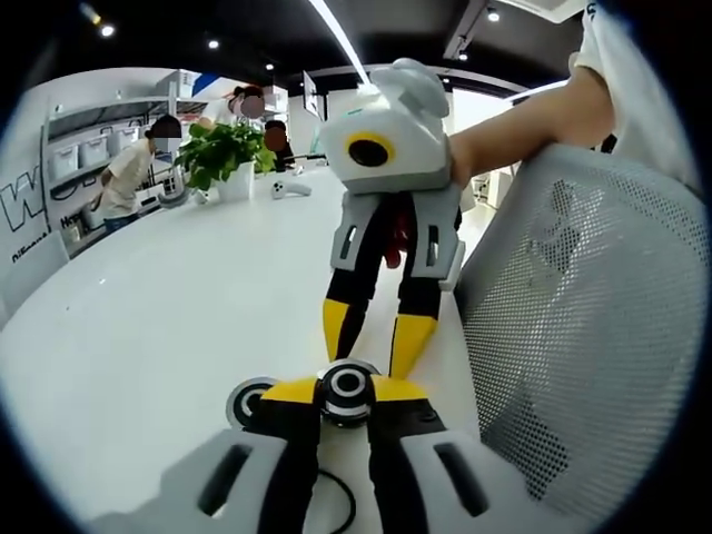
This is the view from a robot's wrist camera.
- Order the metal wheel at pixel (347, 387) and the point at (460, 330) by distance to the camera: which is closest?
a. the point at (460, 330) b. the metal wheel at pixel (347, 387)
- b. the metal wheel at pixel (347, 387)
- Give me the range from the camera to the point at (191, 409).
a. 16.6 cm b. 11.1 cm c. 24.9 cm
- b. 11.1 cm
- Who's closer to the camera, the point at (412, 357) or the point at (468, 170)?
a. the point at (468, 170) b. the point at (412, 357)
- b. the point at (412, 357)
